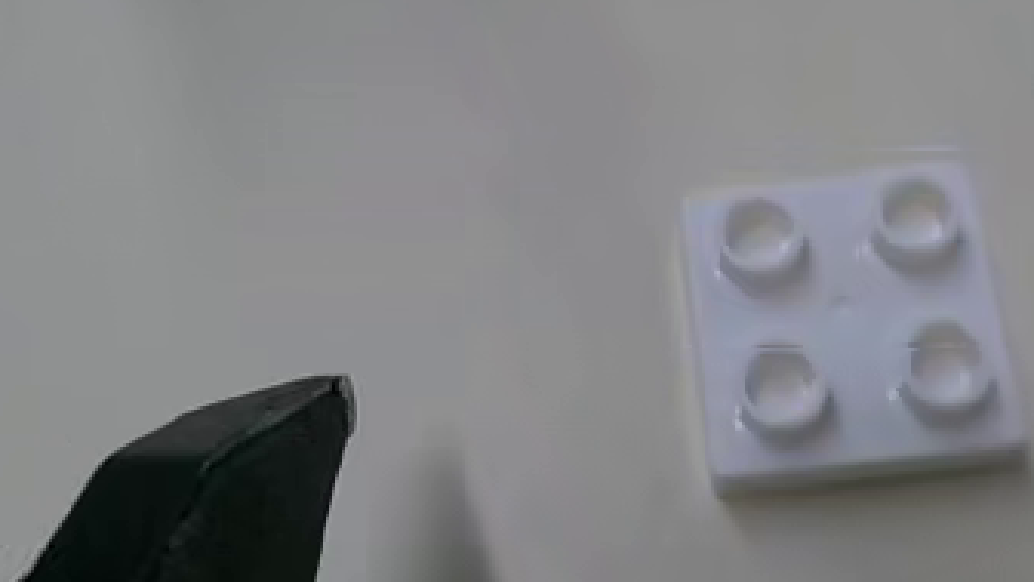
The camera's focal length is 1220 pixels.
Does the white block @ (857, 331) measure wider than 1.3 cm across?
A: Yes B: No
A: Yes
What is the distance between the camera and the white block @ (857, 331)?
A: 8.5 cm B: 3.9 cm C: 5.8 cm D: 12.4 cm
D: 12.4 cm
